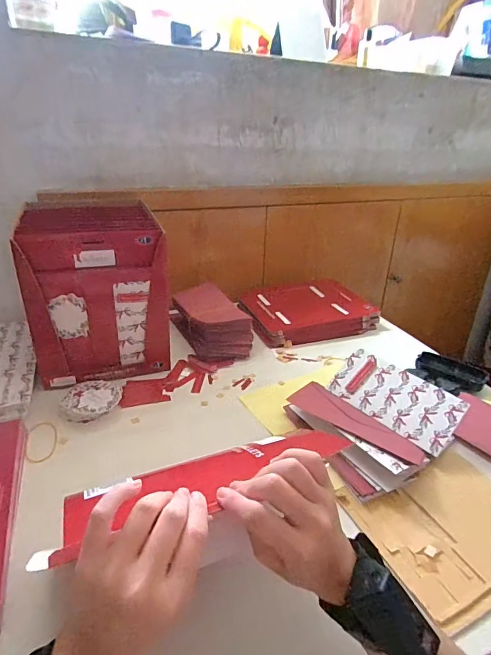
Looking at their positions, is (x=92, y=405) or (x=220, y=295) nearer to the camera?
(x=92, y=405)

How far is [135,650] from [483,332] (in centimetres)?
152.7

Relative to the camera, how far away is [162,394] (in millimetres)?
638

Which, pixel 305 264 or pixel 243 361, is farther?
pixel 305 264

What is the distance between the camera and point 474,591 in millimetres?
384

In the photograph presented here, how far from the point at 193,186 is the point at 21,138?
1.038ft

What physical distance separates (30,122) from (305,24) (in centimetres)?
92.4

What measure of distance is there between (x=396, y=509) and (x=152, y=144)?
2.434 ft

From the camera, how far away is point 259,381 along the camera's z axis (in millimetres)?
683

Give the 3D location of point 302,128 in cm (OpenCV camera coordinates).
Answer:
(12.7, -44.4, 89.9)

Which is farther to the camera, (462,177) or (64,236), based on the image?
(462,177)

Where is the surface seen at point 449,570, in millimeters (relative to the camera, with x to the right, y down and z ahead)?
(202, 241, 400)

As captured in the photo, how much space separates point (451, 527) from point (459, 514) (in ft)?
0.077

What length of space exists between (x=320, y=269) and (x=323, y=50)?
2.215 feet

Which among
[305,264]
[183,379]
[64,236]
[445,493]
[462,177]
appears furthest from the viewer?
[462,177]

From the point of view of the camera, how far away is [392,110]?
97.0cm

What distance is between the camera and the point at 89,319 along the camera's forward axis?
60.6 cm

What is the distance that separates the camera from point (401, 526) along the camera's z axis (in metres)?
0.441

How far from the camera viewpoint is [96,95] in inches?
28.05

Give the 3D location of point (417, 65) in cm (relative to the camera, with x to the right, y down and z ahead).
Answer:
(43.7, -66.7, 102.4)

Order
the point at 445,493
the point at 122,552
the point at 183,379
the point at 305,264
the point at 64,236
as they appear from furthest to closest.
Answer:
the point at 305,264 → the point at 183,379 → the point at 64,236 → the point at 445,493 → the point at 122,552

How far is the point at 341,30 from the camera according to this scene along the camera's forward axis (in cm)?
124.4

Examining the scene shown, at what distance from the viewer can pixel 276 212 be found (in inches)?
36.80
